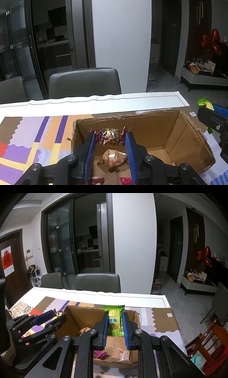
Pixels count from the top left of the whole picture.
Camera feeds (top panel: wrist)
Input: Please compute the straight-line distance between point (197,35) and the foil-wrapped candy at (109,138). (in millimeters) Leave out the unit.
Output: 2604
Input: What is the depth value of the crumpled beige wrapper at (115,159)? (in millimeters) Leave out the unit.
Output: 236
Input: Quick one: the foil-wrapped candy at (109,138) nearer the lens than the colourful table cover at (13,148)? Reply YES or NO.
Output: YES.
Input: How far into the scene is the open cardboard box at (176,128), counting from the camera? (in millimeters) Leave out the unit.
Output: 253
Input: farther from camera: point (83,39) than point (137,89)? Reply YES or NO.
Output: NO.
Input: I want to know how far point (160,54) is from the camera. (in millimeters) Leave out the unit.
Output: 3216
